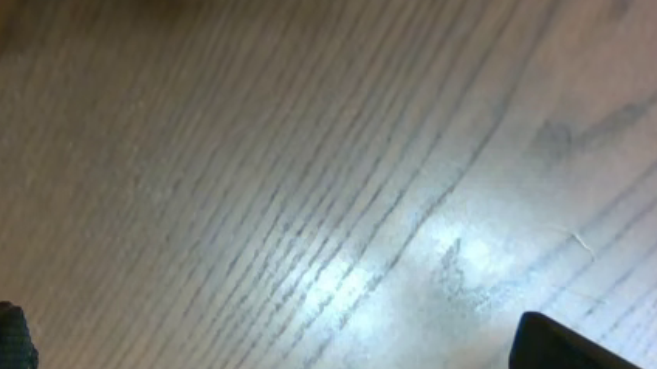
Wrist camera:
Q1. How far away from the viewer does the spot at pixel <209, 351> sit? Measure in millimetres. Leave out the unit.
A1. 200

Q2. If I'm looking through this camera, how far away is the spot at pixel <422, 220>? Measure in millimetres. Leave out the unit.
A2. 203

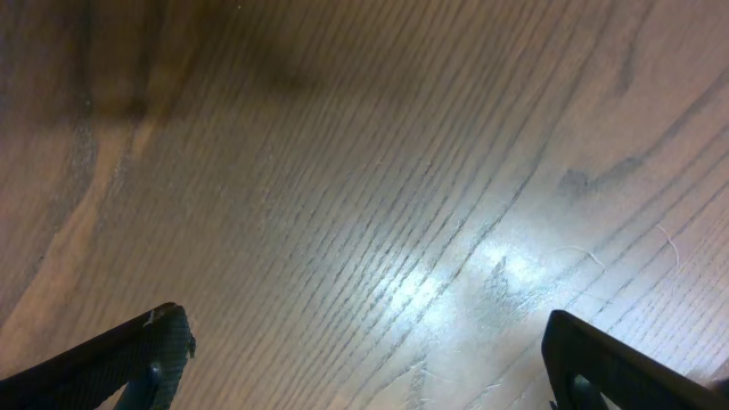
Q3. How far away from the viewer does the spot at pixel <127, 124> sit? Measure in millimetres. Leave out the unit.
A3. 159

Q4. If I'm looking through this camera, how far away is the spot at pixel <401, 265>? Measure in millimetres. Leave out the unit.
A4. 194

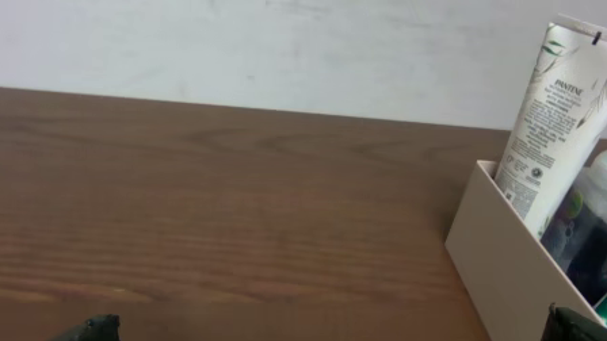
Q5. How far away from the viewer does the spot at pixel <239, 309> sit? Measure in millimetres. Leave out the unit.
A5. 309

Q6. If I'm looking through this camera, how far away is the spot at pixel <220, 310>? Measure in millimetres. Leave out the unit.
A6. 306

